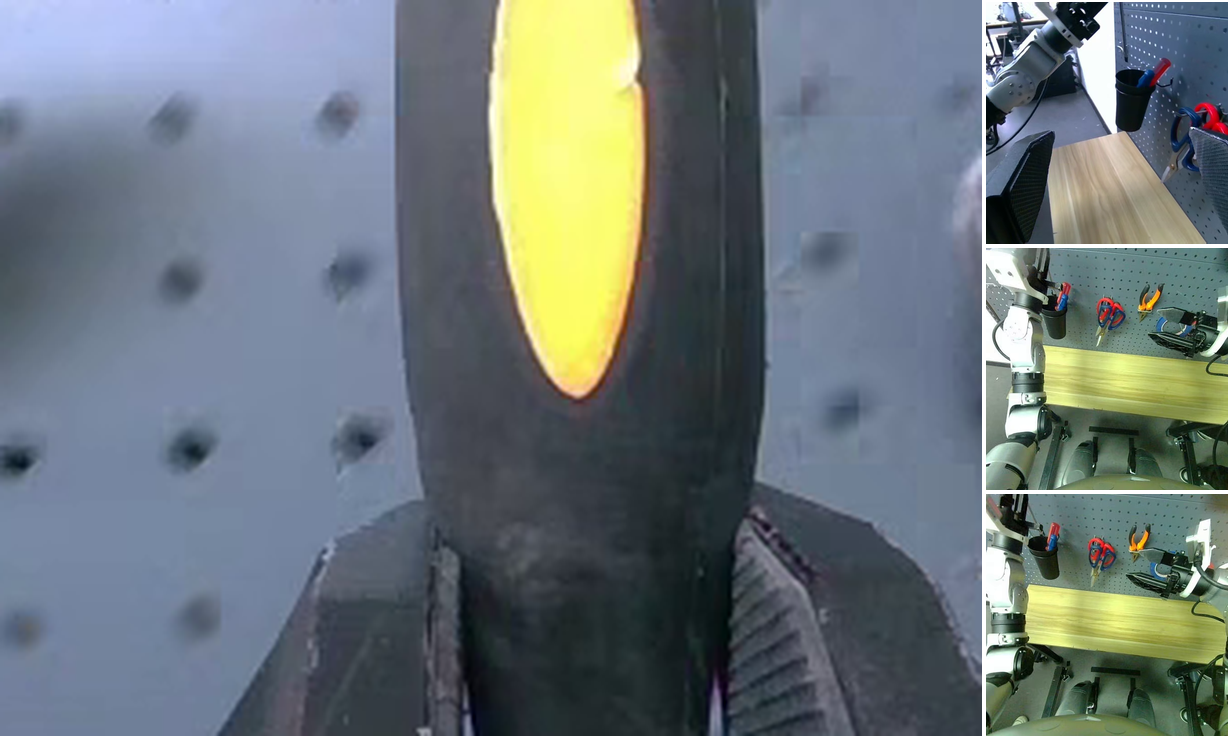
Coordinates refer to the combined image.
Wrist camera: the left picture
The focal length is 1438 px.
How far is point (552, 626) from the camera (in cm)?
8.6
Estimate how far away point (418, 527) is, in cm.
9.2
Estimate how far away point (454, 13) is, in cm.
8.8
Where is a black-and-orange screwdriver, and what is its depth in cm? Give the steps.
Pixel: (571, 300)
Opposite edges: (425, 481), (753, 473)
Apparent size = √((753 - 425)² + (481 - 473)²) = 328 px
Actual size ≈ 2.0 cm
Distance from the camera = focal length × actual size / apparent size = 1438 × 2.0 / 328 = 8.8 cm
